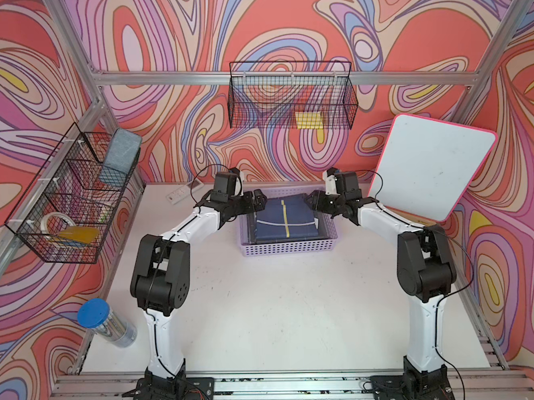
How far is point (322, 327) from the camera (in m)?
0.863
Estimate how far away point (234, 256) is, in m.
1.001
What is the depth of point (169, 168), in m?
1.208
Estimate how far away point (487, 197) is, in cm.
89.5
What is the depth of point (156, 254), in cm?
57.7
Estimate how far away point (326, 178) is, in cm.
95.1
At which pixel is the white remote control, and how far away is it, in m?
(177, 195), 1.163 m
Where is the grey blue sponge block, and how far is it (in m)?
(124, 147), 0.822 m
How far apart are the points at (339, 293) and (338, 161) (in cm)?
53.8
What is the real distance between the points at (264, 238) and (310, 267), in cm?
18.3
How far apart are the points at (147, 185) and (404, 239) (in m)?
1.042
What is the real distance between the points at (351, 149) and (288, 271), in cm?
54.0
